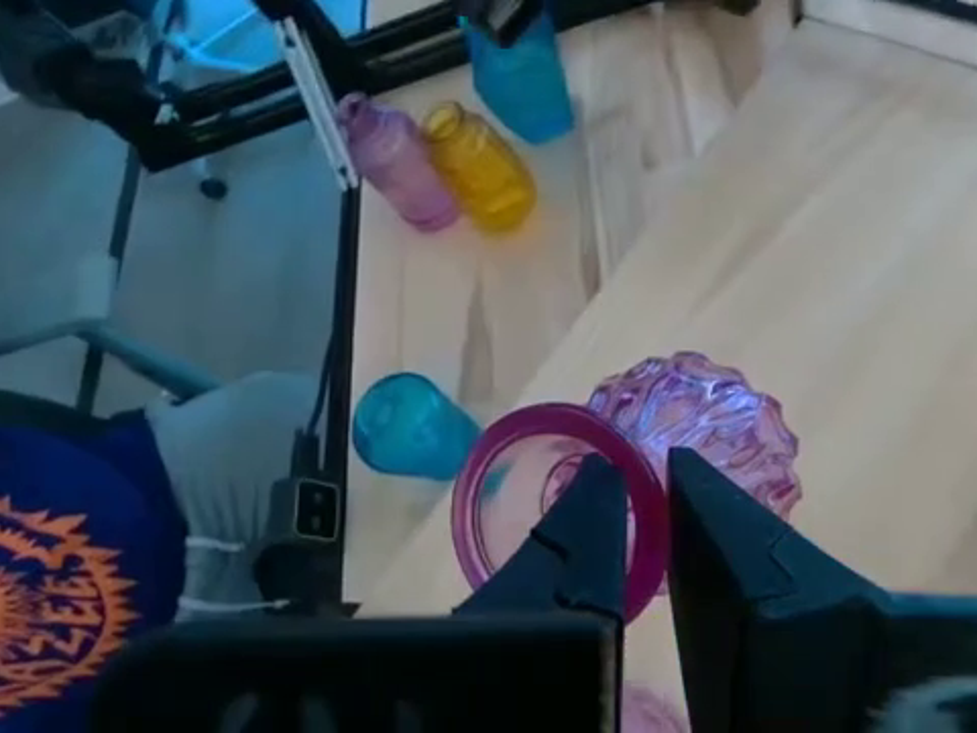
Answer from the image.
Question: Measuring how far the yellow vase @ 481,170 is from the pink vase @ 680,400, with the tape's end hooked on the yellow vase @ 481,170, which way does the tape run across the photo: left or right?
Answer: Right.

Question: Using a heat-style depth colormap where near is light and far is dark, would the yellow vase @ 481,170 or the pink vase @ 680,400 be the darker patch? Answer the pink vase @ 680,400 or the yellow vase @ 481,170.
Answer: The yellow vase.

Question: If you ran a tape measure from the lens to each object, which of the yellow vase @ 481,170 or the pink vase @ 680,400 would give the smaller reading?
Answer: The pink vase.

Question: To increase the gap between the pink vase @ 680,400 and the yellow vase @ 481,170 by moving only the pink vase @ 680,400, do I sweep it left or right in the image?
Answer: Right.

